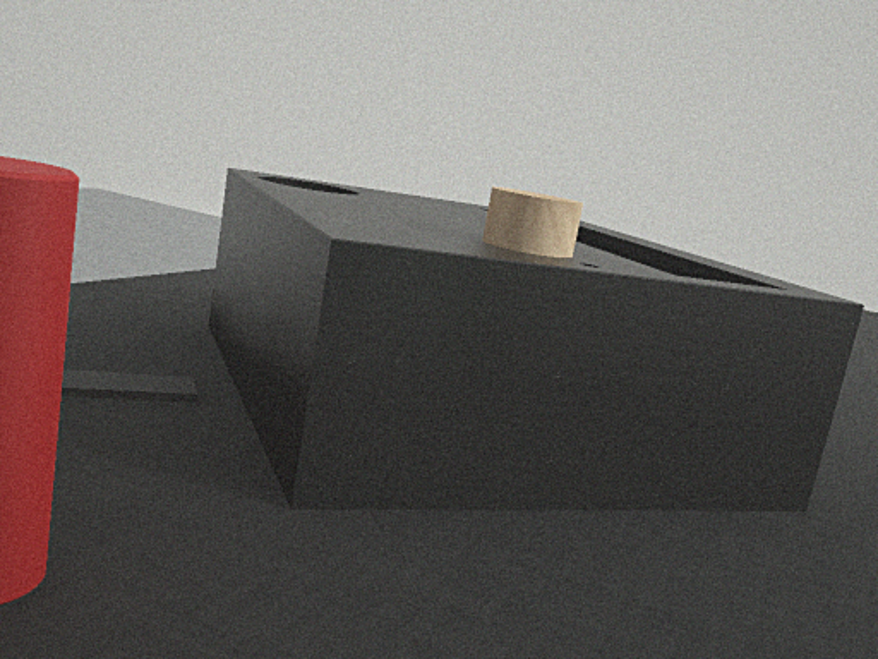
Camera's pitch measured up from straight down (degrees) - 78 deg
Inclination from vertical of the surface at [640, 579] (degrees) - 90 deg
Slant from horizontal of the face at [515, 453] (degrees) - 90 deg
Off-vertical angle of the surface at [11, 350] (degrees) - 0 deg
